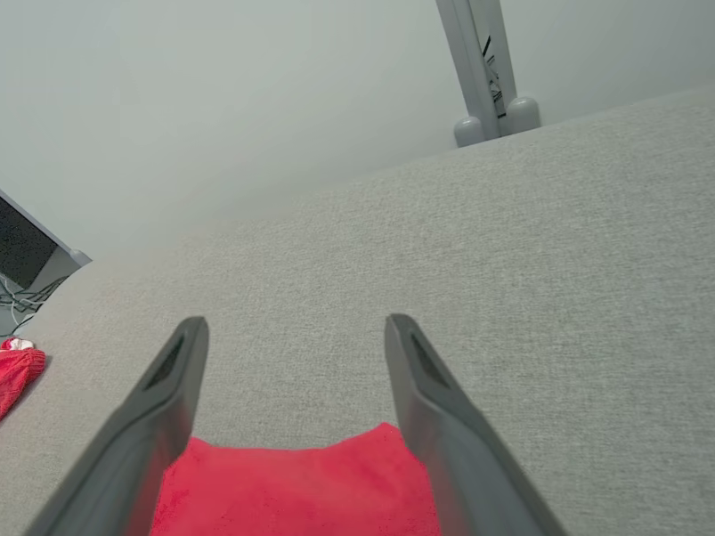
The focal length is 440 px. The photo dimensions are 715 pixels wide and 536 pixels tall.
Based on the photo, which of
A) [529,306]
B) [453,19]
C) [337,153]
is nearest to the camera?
[529,306]

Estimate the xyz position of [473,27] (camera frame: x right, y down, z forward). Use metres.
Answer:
(0.141, -0.299, 0.581)

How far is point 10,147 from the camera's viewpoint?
0.789 metres

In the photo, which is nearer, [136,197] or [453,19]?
[453,19]

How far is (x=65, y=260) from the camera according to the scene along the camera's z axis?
68.60 inches

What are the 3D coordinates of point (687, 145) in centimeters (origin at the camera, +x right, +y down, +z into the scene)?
(20.4, -7.6, 30.2)

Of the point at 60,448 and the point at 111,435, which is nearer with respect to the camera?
the point at 111,435

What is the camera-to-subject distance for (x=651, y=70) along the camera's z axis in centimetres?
59.5

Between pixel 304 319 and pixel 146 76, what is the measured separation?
1.848 feet

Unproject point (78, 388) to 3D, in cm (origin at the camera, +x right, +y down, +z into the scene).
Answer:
(-26.2, 11.4, 37.4)

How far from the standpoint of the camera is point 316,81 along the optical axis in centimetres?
64.1

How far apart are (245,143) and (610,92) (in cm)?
52.6

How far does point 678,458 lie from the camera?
183 millimetres

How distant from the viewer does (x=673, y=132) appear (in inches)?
12.50

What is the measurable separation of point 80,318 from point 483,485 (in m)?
0.537

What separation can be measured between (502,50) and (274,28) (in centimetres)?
29.7

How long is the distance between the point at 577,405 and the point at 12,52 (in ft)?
2.907

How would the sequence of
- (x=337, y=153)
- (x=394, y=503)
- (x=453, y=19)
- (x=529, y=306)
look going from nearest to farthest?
(x=394, y=503) < (x=529, y=306) < (x=453, y=19) < (x=337, y=153)

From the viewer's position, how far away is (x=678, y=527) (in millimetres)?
169

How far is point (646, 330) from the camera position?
0.728 ft

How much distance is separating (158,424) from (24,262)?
2.130 metres

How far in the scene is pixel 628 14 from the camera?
551 millimetres

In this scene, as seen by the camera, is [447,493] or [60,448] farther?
[60,448]
